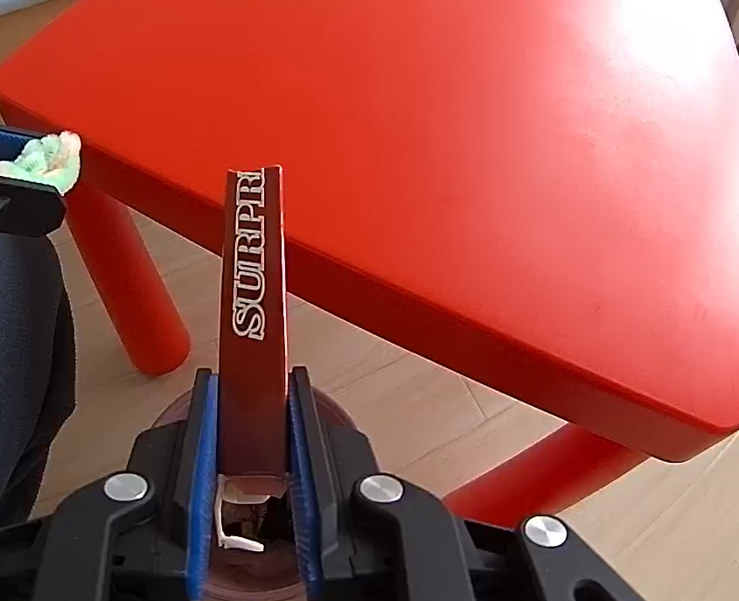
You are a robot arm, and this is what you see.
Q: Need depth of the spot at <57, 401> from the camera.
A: Around 29.8 cm.
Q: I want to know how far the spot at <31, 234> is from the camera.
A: Roughly 13.8 cm.
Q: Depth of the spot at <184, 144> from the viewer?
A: I'd say 26.0 cm.
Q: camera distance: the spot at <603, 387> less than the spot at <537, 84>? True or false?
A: True.
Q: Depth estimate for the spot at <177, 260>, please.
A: I'd say 76.8 cm.
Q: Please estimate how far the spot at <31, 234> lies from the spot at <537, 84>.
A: Close to 29.5 cm.
